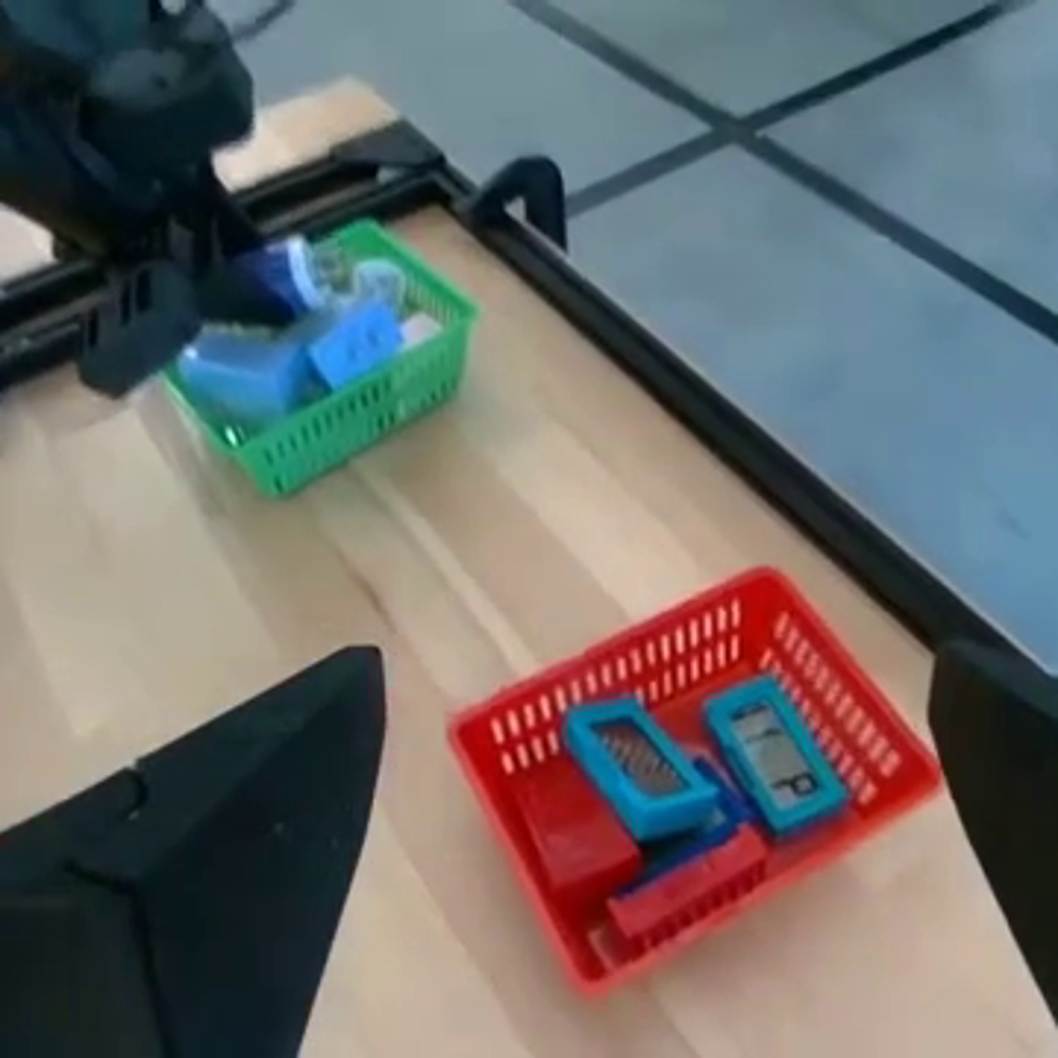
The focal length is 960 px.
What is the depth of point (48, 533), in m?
0.493
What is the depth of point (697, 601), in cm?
39.1
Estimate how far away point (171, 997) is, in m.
0.063
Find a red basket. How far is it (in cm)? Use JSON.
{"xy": [745, 630], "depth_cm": 41.4}
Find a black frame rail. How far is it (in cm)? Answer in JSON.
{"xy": [386, 177], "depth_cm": 64.6}
